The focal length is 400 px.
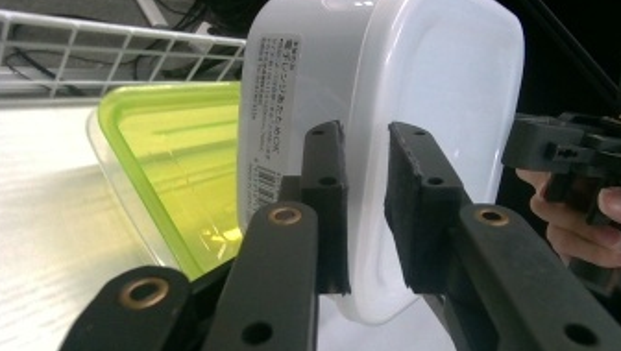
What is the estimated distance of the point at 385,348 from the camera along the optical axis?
52.6 centimetres

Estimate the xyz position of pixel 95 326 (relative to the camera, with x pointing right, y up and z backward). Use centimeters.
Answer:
(-2.9, -2.0, -5.6)

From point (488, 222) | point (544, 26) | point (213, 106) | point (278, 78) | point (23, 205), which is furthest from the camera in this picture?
point (544, 26)

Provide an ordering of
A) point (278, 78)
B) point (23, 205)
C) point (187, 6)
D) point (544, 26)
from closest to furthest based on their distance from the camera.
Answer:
point (278, 78)
point (23, 205)
point (544, 26)
point (187, 6)

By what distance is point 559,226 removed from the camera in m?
0.25

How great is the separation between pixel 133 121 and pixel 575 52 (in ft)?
3.56

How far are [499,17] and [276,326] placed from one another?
0.17 metres

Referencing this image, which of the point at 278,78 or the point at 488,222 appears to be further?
the point at 278,78

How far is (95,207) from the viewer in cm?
20.2

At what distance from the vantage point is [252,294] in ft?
0.20

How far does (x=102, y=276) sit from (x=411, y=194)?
0.16 m

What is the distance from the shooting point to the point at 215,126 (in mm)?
222

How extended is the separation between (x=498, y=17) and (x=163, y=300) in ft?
0.57

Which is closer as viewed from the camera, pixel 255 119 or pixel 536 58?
pixel 255 119

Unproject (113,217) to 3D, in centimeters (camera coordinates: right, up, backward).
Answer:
(-9.6, -2.0, -20.5)

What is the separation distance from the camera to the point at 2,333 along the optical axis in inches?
6.21

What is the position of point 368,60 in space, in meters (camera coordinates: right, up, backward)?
(0.018, 0.035, -0.120)

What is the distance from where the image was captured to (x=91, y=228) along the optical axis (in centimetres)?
19.6

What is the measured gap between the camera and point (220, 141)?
0.725 ft

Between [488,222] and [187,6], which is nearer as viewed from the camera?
[488,222]

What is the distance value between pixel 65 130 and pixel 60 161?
21 mm

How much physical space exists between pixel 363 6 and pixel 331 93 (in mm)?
30

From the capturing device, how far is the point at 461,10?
15.0cm
